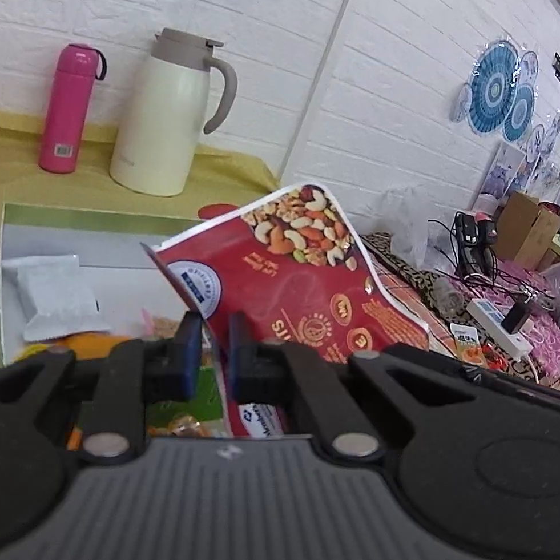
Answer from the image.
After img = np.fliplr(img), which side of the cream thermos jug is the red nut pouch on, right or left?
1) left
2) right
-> 1
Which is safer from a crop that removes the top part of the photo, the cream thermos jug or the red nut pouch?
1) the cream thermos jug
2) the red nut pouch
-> 2
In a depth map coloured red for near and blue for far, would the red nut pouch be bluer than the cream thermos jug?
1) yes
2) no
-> 2
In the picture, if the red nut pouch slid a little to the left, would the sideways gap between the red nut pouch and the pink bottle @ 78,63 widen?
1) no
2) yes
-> 1
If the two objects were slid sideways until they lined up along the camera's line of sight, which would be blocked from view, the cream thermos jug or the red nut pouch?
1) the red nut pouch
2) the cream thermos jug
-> 2
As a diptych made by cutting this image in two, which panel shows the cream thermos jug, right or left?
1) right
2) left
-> 2
